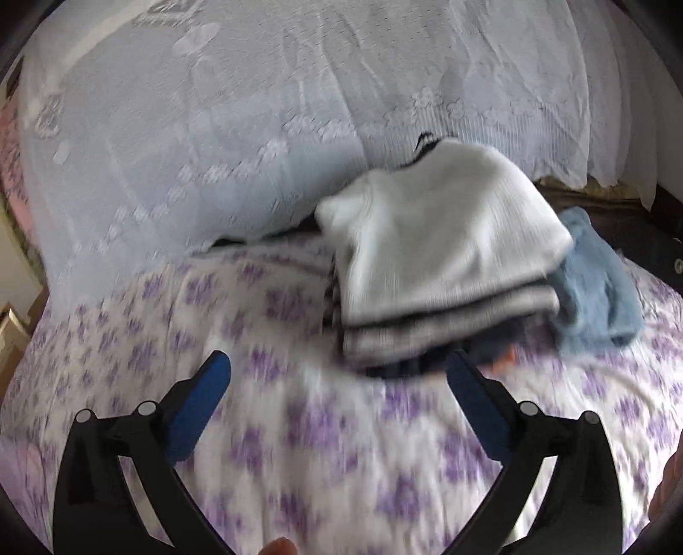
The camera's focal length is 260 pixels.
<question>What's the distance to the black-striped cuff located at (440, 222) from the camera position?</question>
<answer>Roughly 16.9 cm.</answer>
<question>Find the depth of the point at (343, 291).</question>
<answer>Approximately 17.8 cm.</answer>
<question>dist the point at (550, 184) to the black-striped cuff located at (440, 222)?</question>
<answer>43.8 cm or so.</answer>
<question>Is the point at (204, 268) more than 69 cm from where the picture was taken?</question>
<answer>No.</answer>
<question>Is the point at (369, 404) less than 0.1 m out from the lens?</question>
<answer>No.</answer>
